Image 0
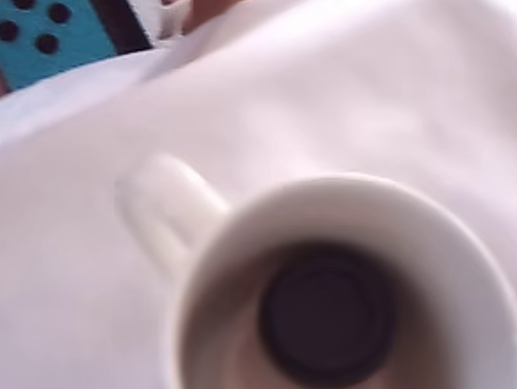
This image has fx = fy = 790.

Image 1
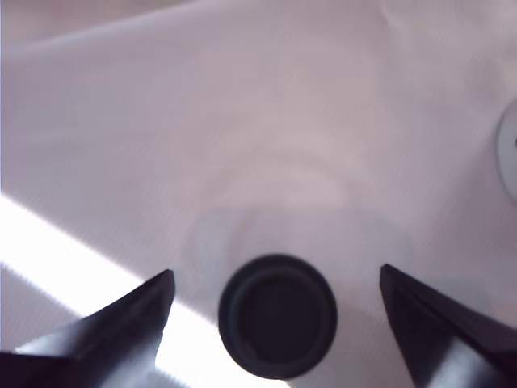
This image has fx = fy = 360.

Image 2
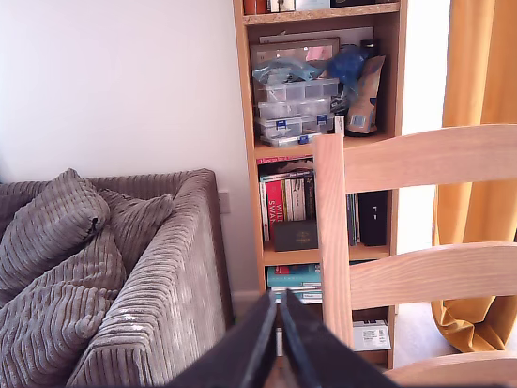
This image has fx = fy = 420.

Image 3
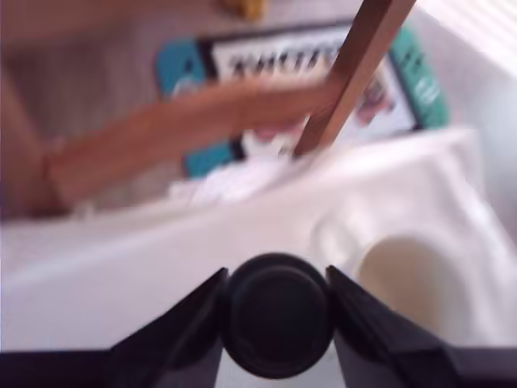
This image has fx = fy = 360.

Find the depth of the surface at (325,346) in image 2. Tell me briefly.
3.7 in.

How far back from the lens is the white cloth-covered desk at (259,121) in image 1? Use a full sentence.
The white cloth-covered desk at (259,121) in image 1 sits about 5.9 in away.

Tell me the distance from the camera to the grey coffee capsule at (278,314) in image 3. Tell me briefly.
It's about 4.1 in away.

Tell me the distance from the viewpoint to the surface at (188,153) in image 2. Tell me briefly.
Depth: 57.4 in.

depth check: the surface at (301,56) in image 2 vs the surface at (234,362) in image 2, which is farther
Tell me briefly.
The surface at (301,56) in image 2 is further.

